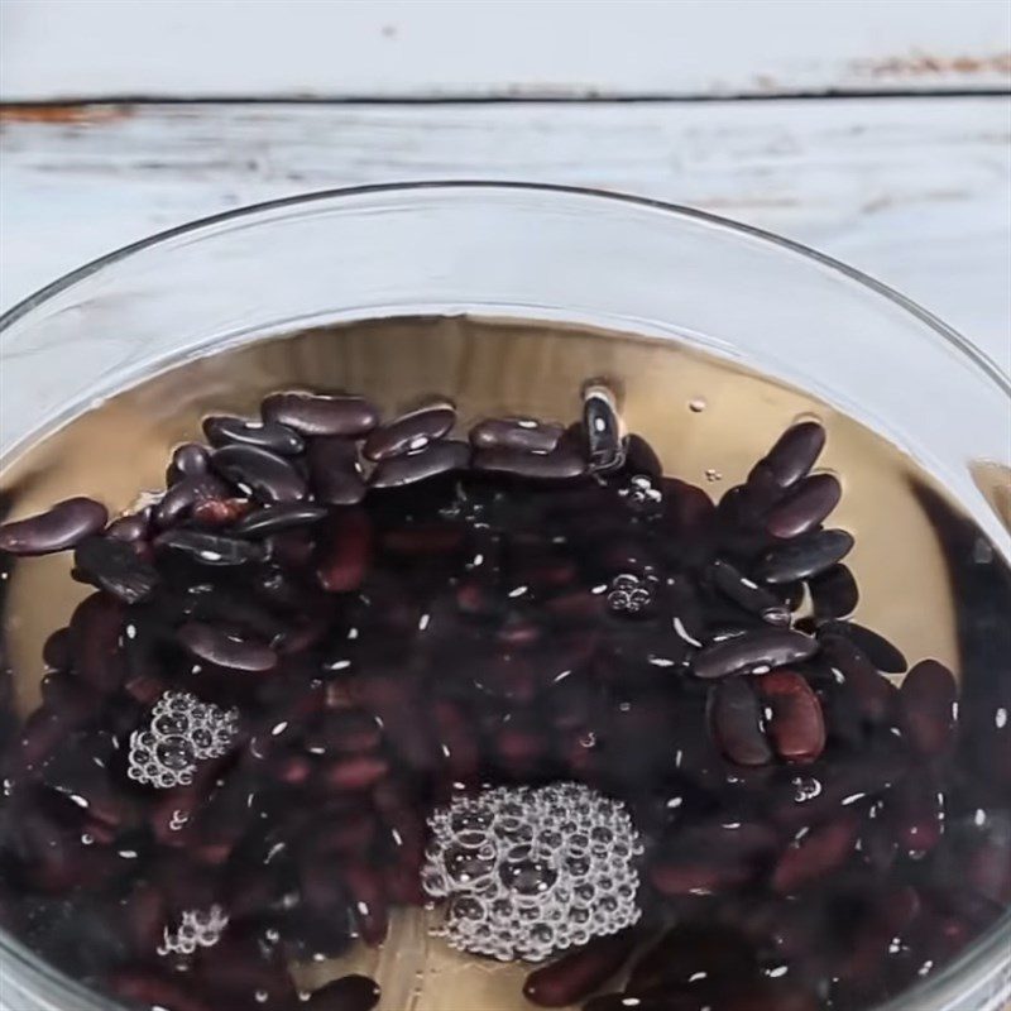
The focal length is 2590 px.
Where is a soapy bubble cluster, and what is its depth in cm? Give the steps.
Position in the image: (531, 871)
Edge pixels: (422, 881), (640, 853)
Apparent span = sqrt((640 - 422)**2 + (881 - 853)**2) = 220 px
Actual span ~ 3.1 cm
Distance = focal length * actual span / apparent span = 2590 * 3.1 / 220 = 36.5 cm
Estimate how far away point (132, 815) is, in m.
0.36
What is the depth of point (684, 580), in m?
0.39
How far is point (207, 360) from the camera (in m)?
0.42
